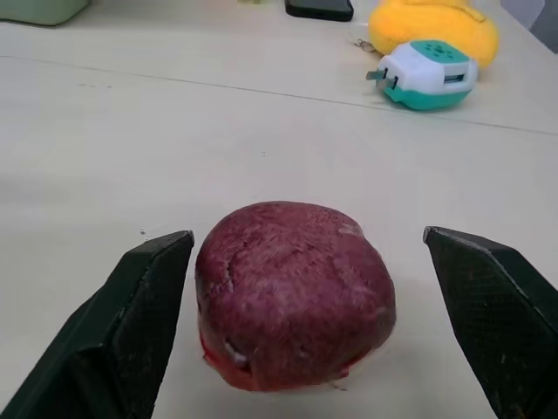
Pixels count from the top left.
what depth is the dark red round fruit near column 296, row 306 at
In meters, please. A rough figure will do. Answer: 0.08 m.
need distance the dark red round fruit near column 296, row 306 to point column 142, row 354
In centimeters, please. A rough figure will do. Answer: 3 cm.
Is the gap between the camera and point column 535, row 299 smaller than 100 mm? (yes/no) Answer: Yes.
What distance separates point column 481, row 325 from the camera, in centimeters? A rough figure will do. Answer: 7 cm.
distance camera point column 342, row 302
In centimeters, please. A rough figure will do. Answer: 8 cm.
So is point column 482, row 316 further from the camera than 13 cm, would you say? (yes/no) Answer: No.
